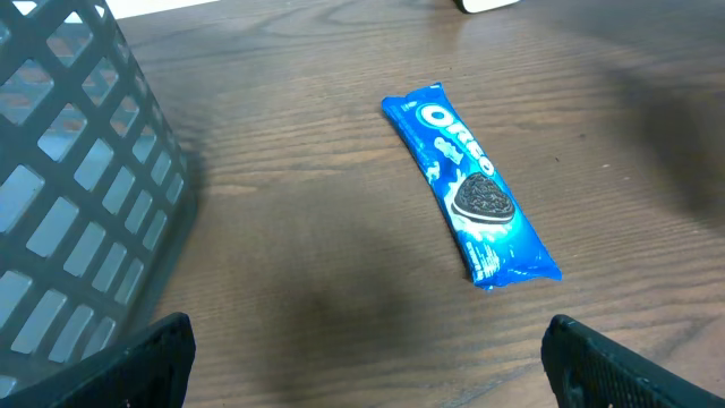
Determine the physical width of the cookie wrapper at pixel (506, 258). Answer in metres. 0.049 metres
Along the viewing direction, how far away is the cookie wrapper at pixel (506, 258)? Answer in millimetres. 241 millimetres
